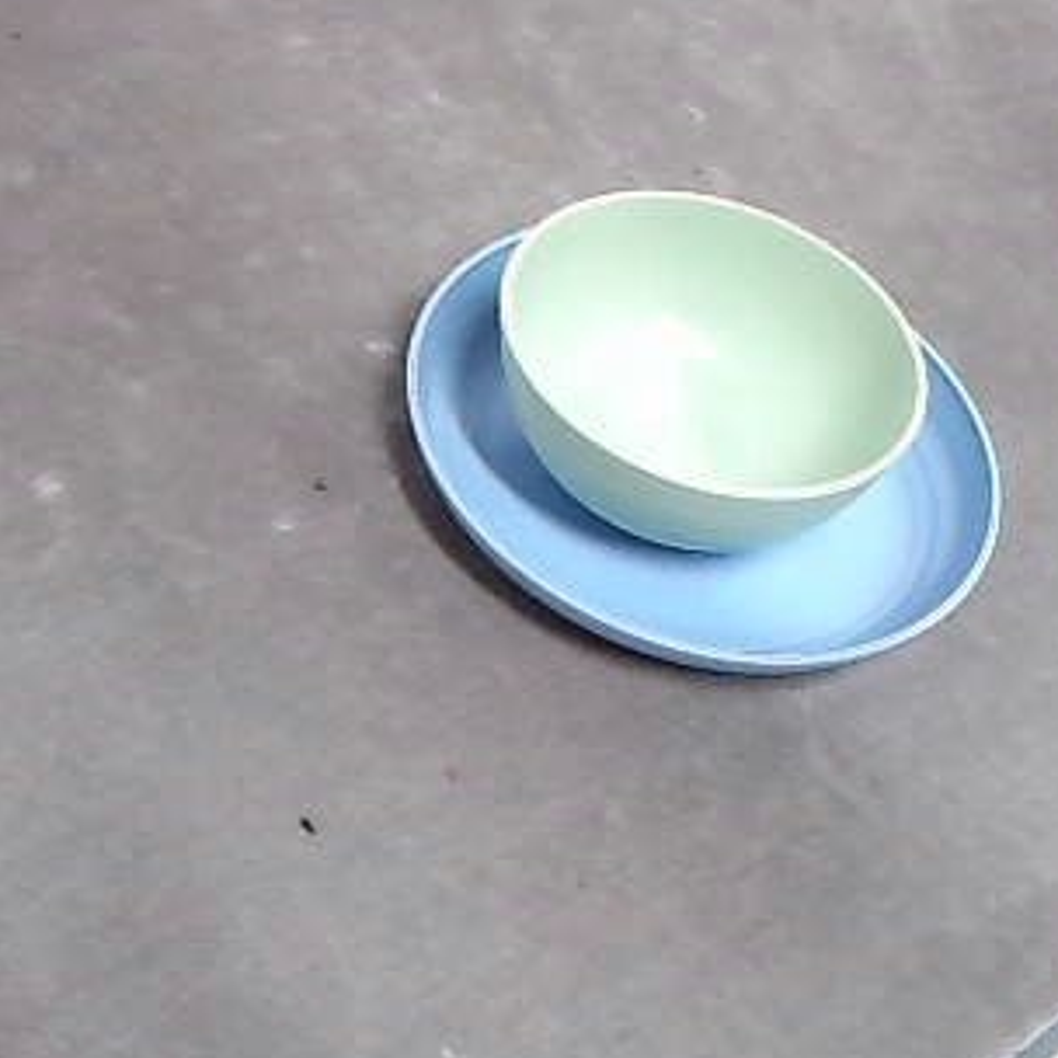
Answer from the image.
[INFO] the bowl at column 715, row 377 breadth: 5.4 inches
